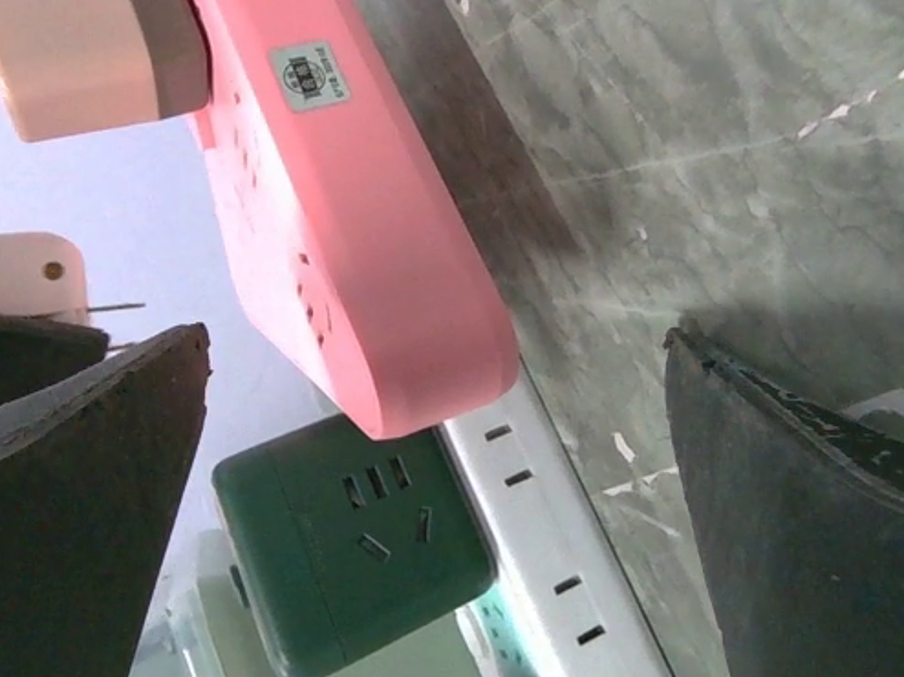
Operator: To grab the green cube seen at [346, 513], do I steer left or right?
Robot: Left.
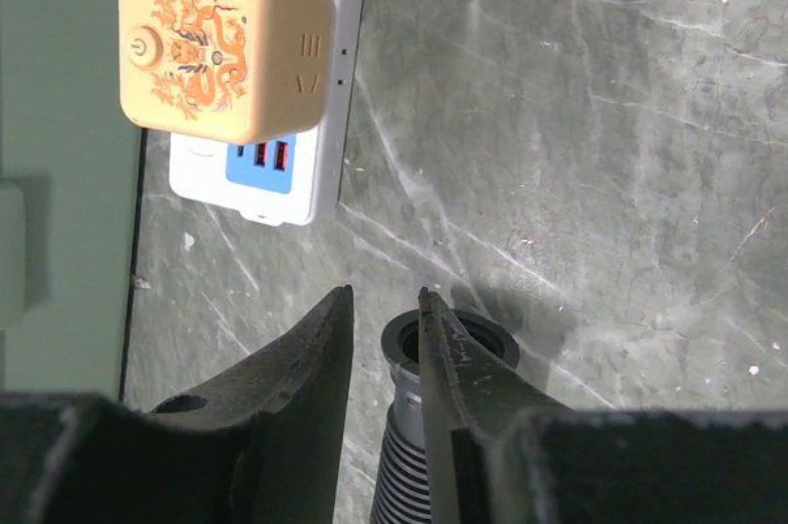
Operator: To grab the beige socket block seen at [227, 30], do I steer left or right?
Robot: Left.
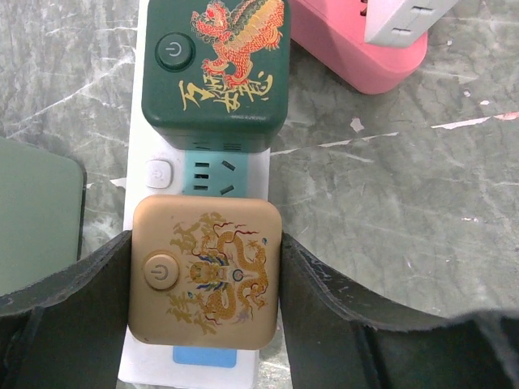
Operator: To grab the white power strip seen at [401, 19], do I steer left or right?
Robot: Right.
